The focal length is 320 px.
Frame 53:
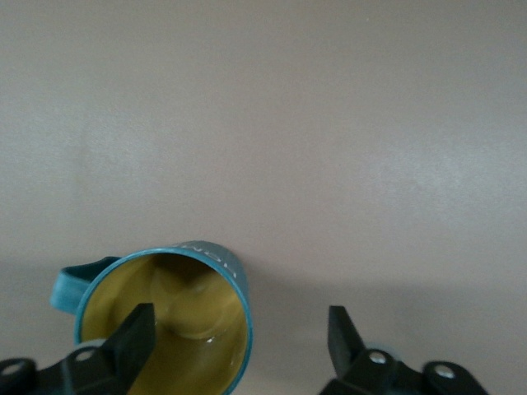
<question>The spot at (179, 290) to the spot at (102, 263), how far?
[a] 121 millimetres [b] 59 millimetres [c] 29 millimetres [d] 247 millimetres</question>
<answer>b</answer>
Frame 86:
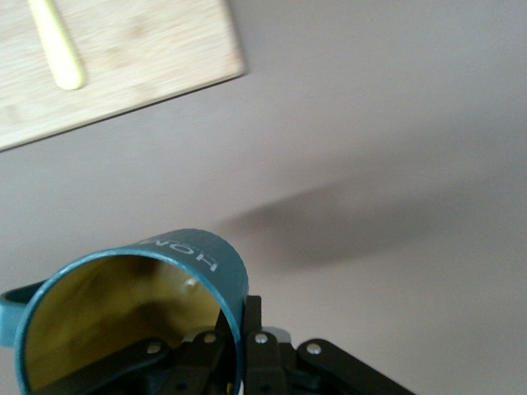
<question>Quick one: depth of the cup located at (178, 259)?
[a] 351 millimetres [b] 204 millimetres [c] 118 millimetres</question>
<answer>c</answer>
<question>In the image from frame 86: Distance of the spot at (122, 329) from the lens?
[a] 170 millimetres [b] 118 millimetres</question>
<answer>a</answer>
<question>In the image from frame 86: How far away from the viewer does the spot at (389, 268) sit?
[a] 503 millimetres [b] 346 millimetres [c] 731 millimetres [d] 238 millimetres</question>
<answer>b</answer>
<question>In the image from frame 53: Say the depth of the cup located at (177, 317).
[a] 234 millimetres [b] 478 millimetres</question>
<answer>a</answer>
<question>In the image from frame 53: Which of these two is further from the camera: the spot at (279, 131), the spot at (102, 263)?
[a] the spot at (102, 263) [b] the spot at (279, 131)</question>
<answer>b</answer>
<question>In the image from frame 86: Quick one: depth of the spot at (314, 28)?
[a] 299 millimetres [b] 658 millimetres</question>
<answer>a</answer>
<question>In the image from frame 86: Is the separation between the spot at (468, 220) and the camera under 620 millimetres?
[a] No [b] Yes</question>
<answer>b</answer>
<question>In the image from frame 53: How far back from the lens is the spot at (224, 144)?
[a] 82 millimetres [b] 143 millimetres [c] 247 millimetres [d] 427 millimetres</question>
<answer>c</answer>
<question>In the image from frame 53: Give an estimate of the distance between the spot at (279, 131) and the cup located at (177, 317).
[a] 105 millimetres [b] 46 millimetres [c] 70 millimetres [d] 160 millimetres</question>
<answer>d</answer>
